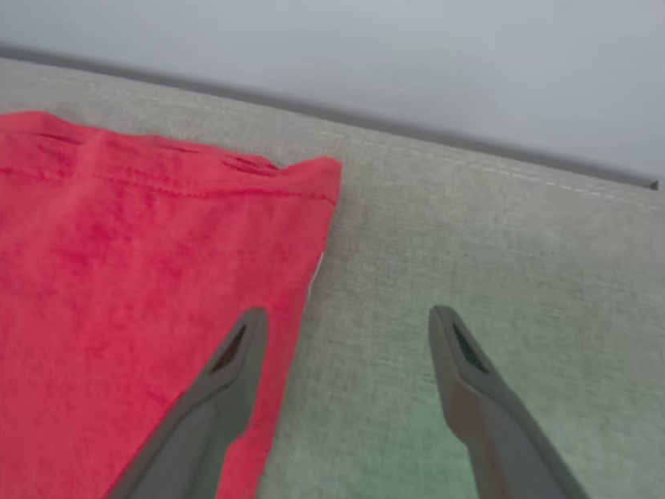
Can you tell how far point <141, 189> is from the camera?
A: 10.6 cm B: 30.1 cm C: 6.3 cm D: 17.8 cm

D

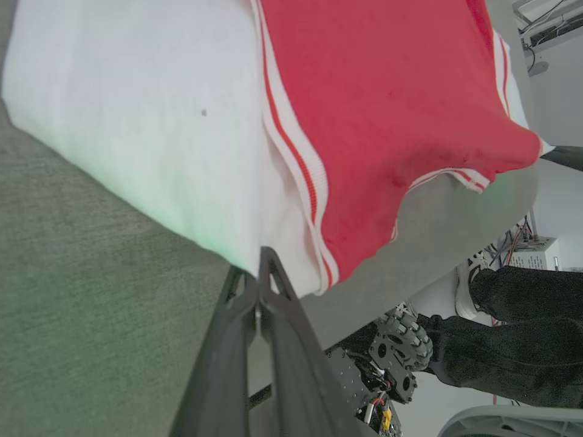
Can you tell how far point <57, 223> is from the camera?
A: 11.0 cm B: 5.2 cm

A

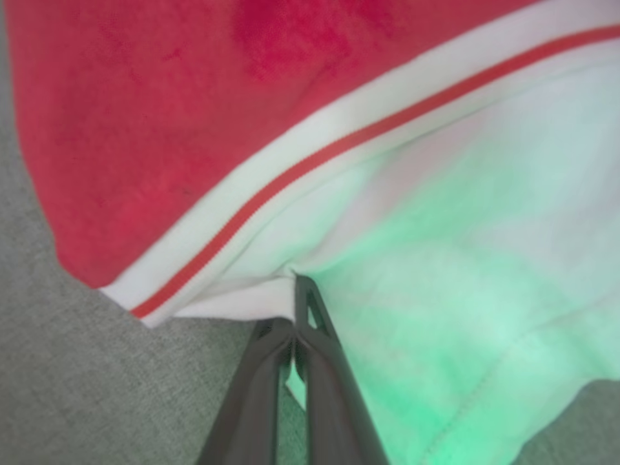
Can you tell how far point <111, 310> is from the camera?
A: 5.2 cm B: 2.7 cm C: 10.0 cm D: 19.3 cm

C

